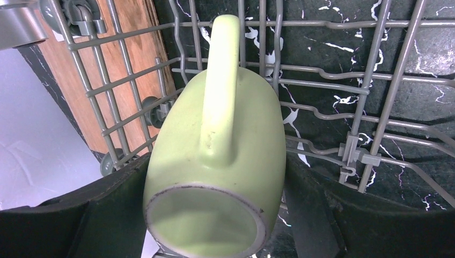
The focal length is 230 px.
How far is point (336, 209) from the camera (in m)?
0.080
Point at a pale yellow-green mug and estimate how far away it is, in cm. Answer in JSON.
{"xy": [215, 179], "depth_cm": 8.8}
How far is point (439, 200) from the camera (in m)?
0.158
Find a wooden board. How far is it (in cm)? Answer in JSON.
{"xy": [136, 12], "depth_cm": 19.9}
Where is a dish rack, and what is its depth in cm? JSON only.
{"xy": [154, 107], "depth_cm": 19.9}
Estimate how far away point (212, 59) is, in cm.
9.4
